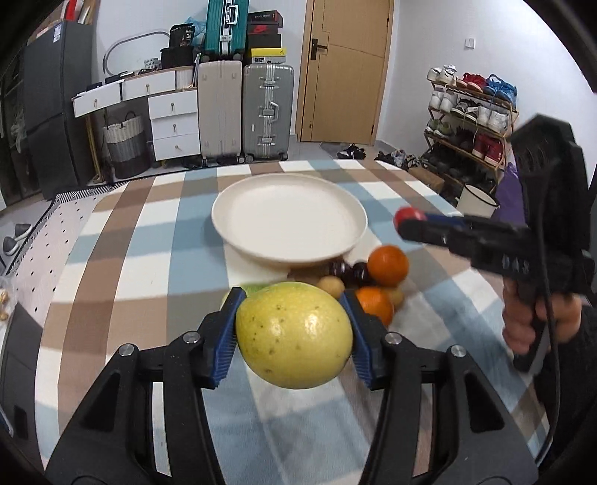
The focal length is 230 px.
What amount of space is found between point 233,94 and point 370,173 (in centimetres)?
147.3

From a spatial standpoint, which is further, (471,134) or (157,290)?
(471,134)

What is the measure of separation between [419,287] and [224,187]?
394mm

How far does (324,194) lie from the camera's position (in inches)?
16.01

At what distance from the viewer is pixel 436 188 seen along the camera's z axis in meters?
1.520

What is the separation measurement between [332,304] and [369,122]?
112.52 inches

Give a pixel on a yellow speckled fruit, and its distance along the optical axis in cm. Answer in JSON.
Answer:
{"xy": [295, 336], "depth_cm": 8.0}

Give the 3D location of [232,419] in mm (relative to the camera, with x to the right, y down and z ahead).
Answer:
(-50, 157, 142)

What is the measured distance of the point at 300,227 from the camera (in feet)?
1.142

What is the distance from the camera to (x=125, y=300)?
0.219 m

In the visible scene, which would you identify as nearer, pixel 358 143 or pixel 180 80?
pixel 180 80

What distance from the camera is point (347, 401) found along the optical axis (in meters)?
0.162

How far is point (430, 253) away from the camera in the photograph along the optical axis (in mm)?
331

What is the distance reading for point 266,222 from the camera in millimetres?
353

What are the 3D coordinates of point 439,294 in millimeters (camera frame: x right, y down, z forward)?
(205, 83, 264)

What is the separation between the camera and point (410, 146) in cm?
212.9

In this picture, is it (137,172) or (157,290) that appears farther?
(137,172)

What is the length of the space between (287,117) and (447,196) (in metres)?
1.482

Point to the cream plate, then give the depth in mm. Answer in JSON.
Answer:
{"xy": [289, 220], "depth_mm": 357}
